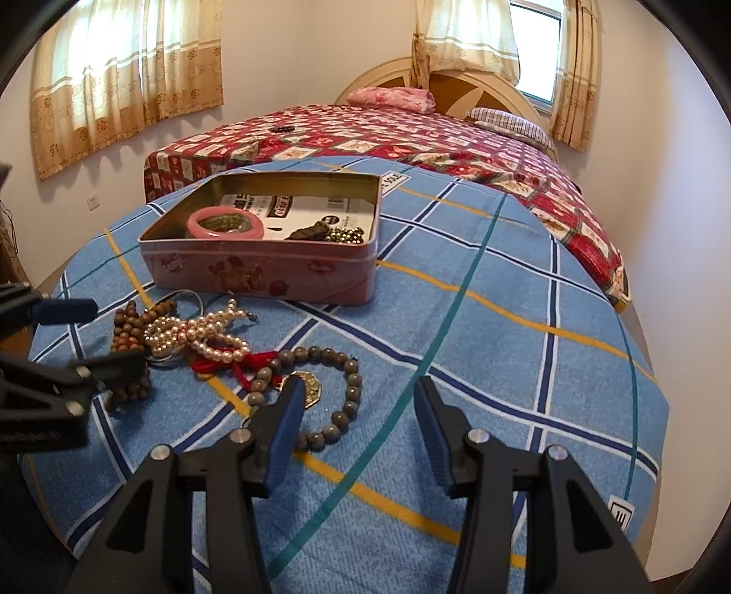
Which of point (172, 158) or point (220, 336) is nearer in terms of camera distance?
point (220, 336)

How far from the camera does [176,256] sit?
0.178m

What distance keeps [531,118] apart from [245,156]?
2.062 meters

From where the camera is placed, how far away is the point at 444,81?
156.4 cm

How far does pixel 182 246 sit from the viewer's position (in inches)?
6.76

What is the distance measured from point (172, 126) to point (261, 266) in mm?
2175

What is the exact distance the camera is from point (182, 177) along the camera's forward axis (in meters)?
0.741

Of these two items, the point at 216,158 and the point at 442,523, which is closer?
the point at 442,523

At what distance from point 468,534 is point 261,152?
2.330 ft

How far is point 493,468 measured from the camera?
60 millimetres

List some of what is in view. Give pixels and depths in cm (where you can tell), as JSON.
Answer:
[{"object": "blue plaid blanket", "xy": [502, 347], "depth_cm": 16.7}, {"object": "pink tin", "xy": [260, 271], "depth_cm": 18.2}, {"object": "grey bead bracelet", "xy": [352, 394]}]

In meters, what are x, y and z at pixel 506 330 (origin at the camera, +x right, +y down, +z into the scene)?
(0.105, 0.013, 0.176)

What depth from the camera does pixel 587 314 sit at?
0.179 meters

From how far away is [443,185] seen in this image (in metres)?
0.356

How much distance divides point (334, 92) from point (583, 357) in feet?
9.262

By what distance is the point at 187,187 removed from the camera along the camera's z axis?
0.344m

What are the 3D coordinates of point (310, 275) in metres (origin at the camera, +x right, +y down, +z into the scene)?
(-0.030, -0.024, 0.181)

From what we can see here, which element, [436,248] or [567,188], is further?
[567,188]
